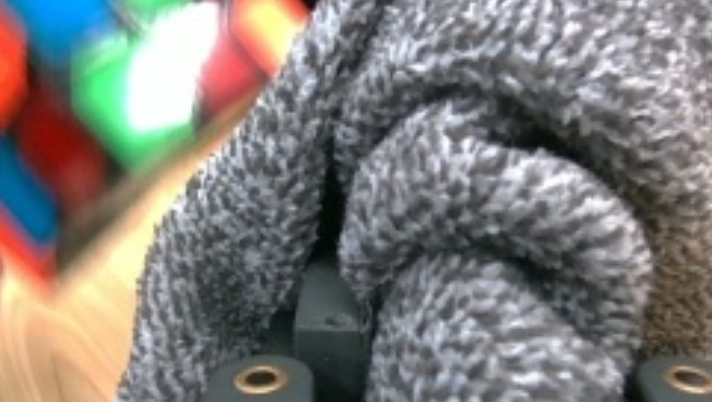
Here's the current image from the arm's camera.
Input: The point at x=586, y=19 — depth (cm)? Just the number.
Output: 6.8
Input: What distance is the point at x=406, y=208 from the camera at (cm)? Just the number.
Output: 7.2
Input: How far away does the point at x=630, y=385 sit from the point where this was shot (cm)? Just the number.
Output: 7.3
